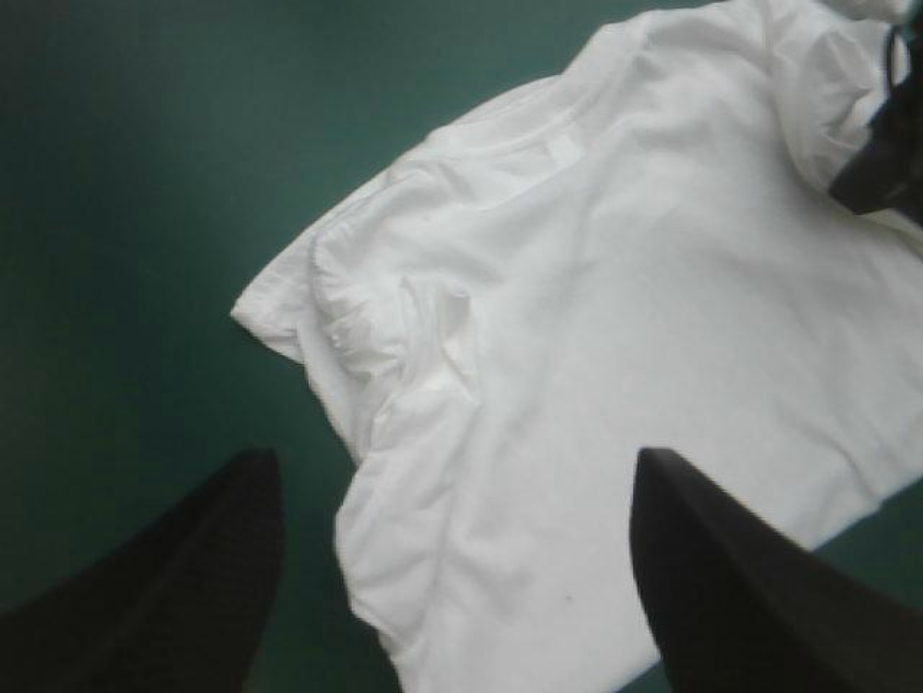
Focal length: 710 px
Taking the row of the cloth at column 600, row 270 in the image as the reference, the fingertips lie below it.
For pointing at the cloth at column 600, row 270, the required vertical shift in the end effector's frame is down.
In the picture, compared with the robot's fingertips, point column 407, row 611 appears lower.
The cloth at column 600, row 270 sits 0.29 m from the gripper's fingertips.
